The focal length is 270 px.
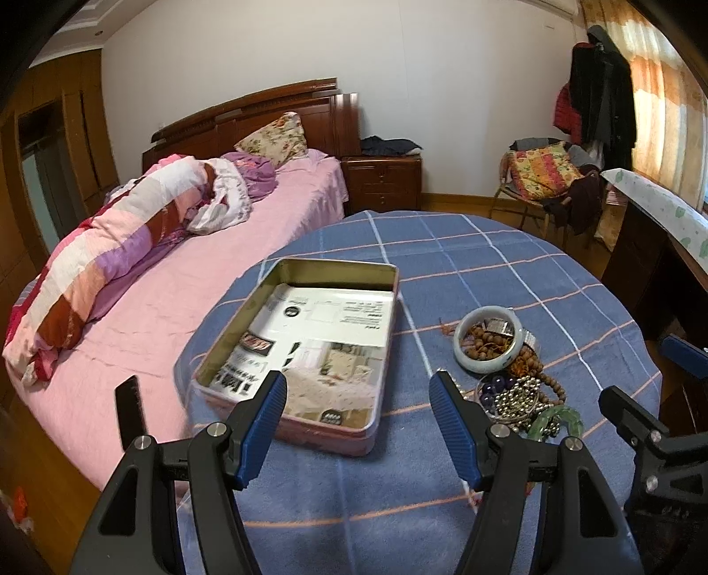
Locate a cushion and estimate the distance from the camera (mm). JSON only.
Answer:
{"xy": [539, 176], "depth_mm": 1112}

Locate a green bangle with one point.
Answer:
[557, 419]

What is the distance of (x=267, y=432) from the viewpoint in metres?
0.086

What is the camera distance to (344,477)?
0.170m

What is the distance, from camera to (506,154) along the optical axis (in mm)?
1268

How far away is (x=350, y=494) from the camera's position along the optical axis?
157 mm

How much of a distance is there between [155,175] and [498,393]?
1.128 m

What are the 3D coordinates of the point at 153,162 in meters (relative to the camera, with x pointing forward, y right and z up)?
(1.687, -1.836, 1.297)

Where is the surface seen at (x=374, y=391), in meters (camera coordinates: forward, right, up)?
(0.228, 0.015, -0.074)

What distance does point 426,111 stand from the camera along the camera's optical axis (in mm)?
1604

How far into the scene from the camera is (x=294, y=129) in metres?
1.499

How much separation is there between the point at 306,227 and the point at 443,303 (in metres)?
0.785

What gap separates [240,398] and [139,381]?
1.277 feet

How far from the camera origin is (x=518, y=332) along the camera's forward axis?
218mm

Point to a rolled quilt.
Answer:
(110,261)

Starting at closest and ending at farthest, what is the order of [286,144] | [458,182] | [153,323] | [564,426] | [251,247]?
[564,426] → [153,323] → [251,247] → [286,144] → [458,182]

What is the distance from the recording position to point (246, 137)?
1531mm

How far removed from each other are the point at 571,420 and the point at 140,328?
2.633 feet

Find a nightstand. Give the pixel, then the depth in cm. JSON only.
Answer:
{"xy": [382, 181], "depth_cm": 165.8}

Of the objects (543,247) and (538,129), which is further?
(538,129)

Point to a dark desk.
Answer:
(651, 256)

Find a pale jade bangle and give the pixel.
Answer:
(486,362)

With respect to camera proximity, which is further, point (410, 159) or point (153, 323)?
point (410, 159)
